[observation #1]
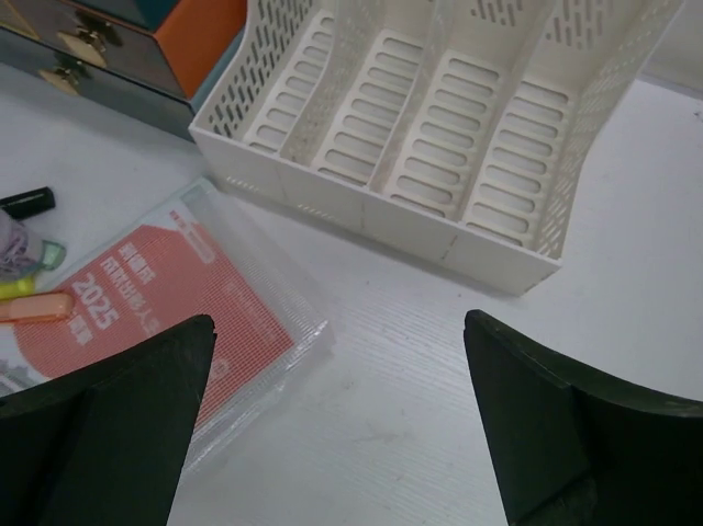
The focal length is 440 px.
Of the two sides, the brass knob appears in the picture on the left.
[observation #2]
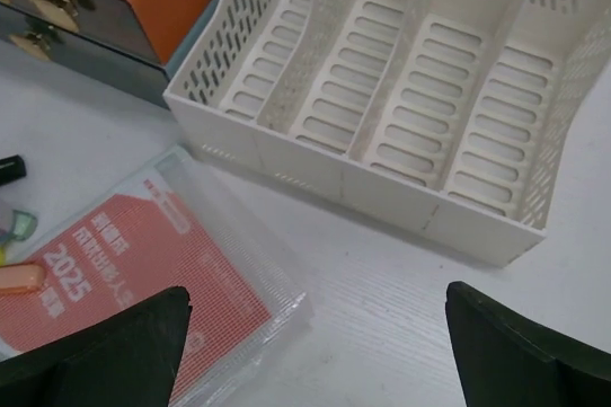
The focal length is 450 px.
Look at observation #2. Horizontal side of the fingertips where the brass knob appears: left
